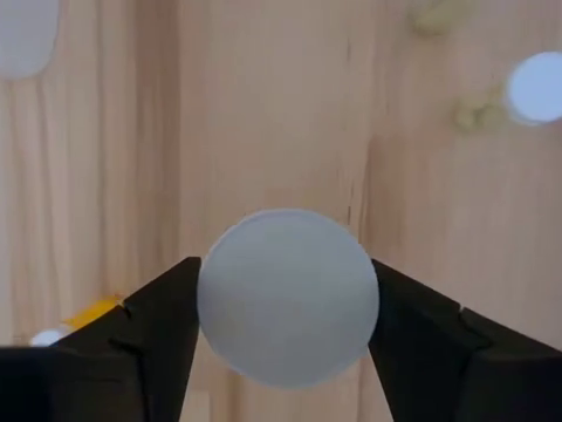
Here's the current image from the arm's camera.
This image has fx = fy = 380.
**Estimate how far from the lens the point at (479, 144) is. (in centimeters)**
~22.1cm

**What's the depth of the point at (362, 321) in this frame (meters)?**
~0.092m

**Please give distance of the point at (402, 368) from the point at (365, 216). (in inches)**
~5.9in

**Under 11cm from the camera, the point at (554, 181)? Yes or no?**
no

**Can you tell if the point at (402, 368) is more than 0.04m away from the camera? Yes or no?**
yes

